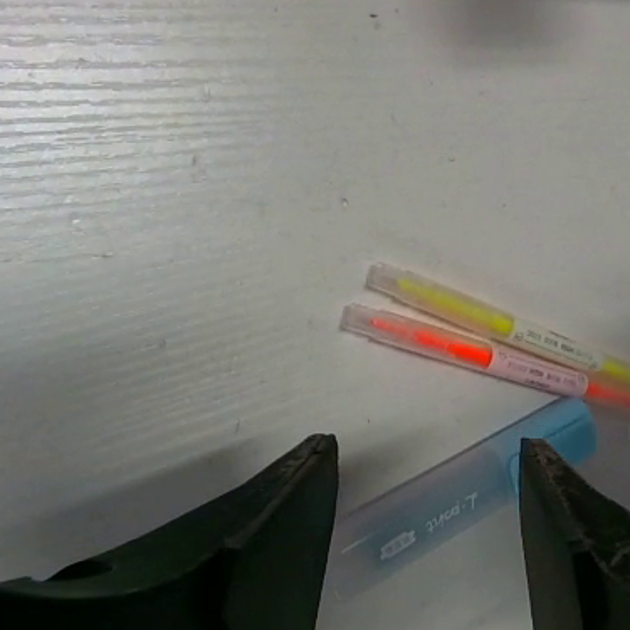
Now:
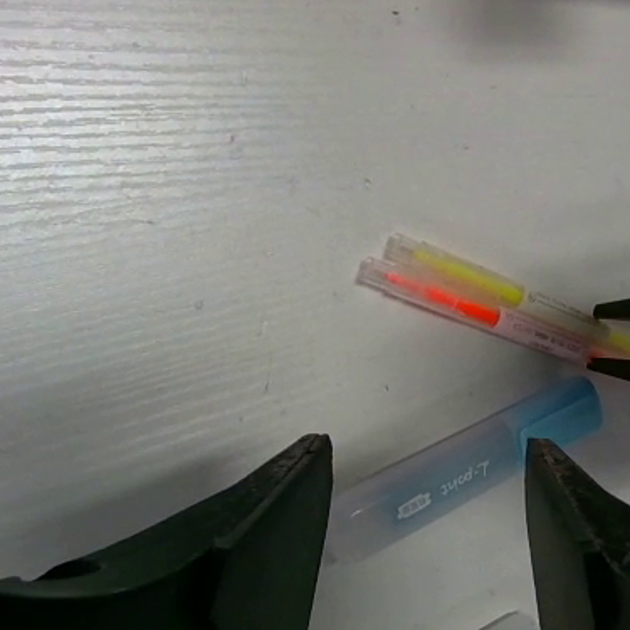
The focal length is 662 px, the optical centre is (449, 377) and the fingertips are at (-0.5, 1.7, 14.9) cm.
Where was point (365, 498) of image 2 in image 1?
[348, 537]
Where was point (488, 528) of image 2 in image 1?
[475, 561]
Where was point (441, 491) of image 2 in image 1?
[426, 528]
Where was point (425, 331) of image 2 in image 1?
[410, 362]
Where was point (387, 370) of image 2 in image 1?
[368, 402]
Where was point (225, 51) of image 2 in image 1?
[185, 63]
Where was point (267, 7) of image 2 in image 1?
[231, 14]
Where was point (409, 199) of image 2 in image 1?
[390, 220]
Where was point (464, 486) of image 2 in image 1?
[450, 521]
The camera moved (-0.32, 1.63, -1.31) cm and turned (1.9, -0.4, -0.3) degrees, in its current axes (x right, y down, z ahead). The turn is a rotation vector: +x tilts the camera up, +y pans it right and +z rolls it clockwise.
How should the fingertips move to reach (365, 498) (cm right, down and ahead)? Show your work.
In image 1: (348, 537)
Lens distortion: small
Without the rotation = (348, 537) rotated by (-1.9, 0.4, 0.3) degrees = (351, 560)
Parallax in y = 560 - 498 = 62 px
Pixels from centre = 560 - 377 = 183 px
Depth = (focal length * move down - pixels from centre * move ahead) / parallax = (662 * 1.63 - 183 * (-1.31)) / 62 = (1079.06 - (-239.73)) / 62 = 1318.79 / 62 = 21.3 cm
Right of the camera = (x - centre x) * depth / focal length = (365 - 449) * 21.3 / 662 = -2.7 cm
Down from the camera = (y - centre y) * depth / focal length = (498 - 377) * 21.3 / 662 = 3.9 cm
From the fingertips = (right, down, depth) - fingertips = (-2.7, 3.9, 21.3) - (-0.5, 1.7, 14.9) = (-2.2, 2.2, 6.4) cm
Would closing now pinch that exact spot? no
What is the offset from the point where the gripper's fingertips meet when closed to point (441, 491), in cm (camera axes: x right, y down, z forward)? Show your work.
In image 1: (426, 528)
Lens distortion: small
Without the rotation = (426, 528) rotated by (-1.9, 0.4, 0.3) degrees = (430, 551)
Parallax in y = 551 - 491 = 60 px
Pixels from centre = 551 - 377 = 174 px
Depth = (focal length * move down - pixels from centre * move ahead) / parallax = (662 * 1.63 - 174 * (-1.31)) / 60 = (1079.06 - (-227.94)) / 60 = 1307 / 60 = 21.8 cm
Right of the camera = (x - centre x) * depth / focal length = (441 - 449) * 21.8 / 662 = -0.3 cm
Down from the camera = (y - centre y) * depth / focal length = (491 - 377) * 21.8 / 662 = 3.8 cm
From the fingertips = (right, down, depth) - fingertips = (-0.3, 3.8, 21.8) - (-0.5, 1.7, 14.9) = (0.2, 2.1, 6.9) cm
Would closing now pinch that exact spot? no
